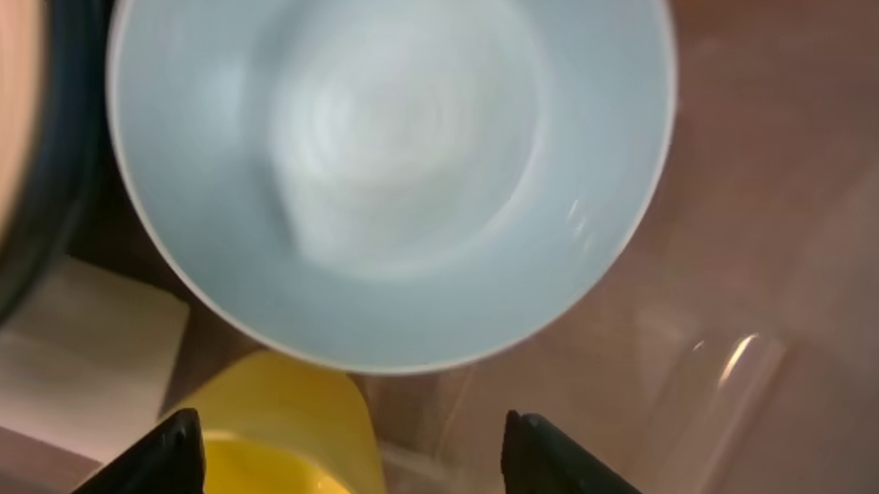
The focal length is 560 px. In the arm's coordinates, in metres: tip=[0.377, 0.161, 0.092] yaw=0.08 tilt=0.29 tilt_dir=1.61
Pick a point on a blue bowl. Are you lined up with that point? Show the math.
Blue bowl: pixel (382, 276)
Going straight down, the gripper lands at: (366, 367)
Gap right in the image: about 0.005 m
Gap up in the image: about 0.013 m
Image right, in the arm's axes = (cos(yaw), sin(yaw)) = (cos(0.08), sin(0.08)) = (0.997, 0.080)
Image up, in the arm's axes = (-sin(yaw), cos(yaw)) = (-0.080, 0.997)
Move = gap right * image right + gap up * image up = 0.005 * (0.997, 0.080) + 0.013 * (-0.080, 0.997) = (0.004, 0.013) m
Target = tip + move = (0.377, 0.161) + (0.004, 0.013) = (0.381, 0.174) m
Length of the move = sqrt(0.004^2 + 0.013^2) = 0.014 m
Lined up (within 0.02 m)? 0.014 < 0.02, so yes
